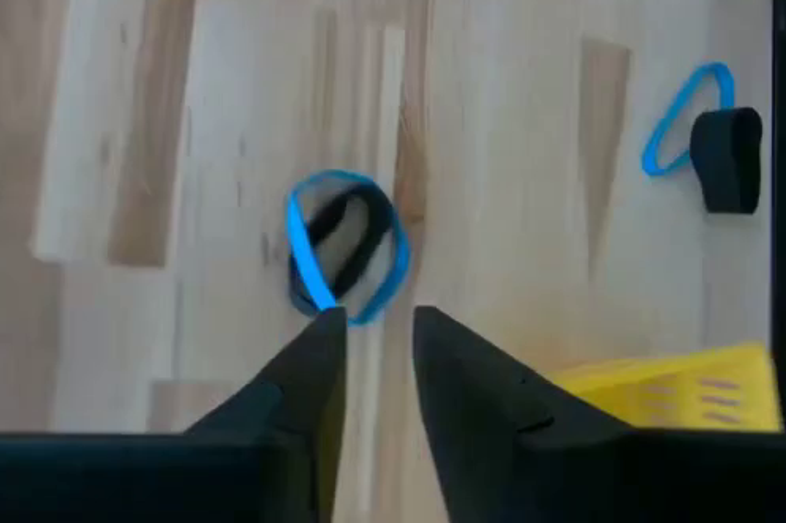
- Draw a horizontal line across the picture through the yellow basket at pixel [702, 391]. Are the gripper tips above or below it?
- In the picture, the gripper tips are above the yellow basket at pixel [702, 391].
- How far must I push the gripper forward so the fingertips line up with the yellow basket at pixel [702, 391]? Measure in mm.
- 88 millimeters from the fingertips.
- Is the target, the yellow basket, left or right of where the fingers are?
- Pretty sure it's right.
